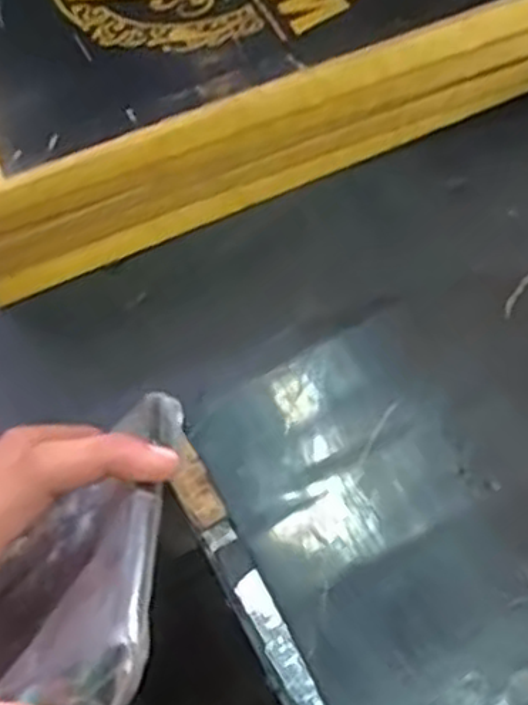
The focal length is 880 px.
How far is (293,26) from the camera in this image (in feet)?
1.452

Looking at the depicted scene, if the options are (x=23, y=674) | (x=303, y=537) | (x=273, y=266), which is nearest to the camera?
(x=23, y=674)

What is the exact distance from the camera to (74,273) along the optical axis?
1.574 ft

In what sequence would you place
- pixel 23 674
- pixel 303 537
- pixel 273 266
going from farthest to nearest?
1. pixel 273 266
2. pixel 303 537
3. pixel 23 674

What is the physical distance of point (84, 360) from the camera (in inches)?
18.78

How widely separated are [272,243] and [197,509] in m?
0.150

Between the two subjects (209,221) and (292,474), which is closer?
(292,474)

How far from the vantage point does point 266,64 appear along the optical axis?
0.427 metres

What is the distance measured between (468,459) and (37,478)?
230mm

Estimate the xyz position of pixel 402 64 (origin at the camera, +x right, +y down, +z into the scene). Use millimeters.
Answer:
(69, -143, 436)

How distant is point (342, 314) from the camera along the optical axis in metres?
0.474

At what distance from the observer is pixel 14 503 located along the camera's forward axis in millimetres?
317

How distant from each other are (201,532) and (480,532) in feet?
0.462

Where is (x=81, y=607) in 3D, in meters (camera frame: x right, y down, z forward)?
(-0.065, 0.092, 0.316)

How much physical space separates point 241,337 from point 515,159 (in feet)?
0.609

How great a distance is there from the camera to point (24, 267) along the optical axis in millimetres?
461

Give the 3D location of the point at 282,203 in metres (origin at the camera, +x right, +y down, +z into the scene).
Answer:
(0.010, -0.082, 0.489)

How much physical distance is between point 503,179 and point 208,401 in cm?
20.6

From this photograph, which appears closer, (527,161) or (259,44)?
(259,44)

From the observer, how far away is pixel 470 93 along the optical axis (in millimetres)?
482

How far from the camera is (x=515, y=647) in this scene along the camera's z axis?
16.65 inches

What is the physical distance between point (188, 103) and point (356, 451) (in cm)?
19.1
